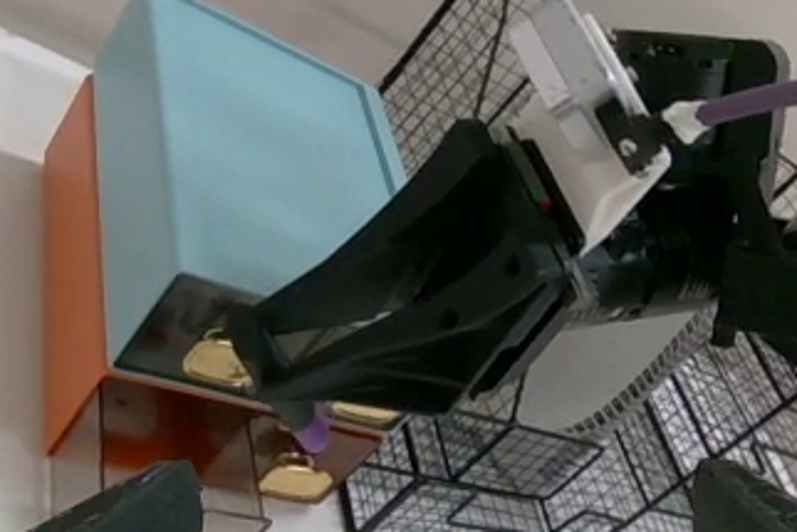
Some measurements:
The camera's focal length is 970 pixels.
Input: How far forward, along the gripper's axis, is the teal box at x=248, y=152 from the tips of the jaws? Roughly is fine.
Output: around 12 inches
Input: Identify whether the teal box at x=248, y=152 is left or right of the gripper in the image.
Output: left
